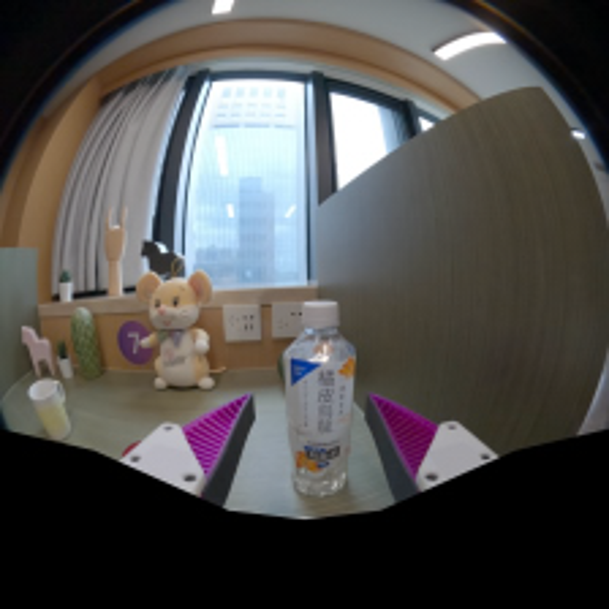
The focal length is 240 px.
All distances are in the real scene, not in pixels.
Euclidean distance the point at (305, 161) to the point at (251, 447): 134.0 cm.
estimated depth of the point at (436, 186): 22.2 cm.
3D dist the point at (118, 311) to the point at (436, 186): 78.8 cm.
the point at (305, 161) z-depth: 117.6 cm.
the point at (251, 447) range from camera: 34.5 cm.
